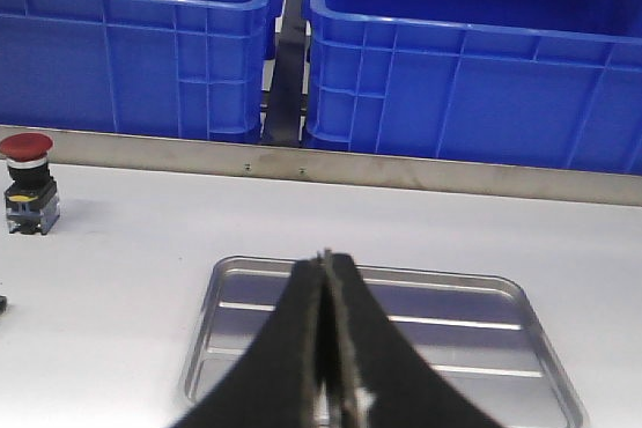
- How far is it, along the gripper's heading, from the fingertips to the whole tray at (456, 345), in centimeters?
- Roughly 21.8 cm ahead of the tips.
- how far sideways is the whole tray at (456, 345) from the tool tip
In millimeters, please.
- It comes to 92 mm right.
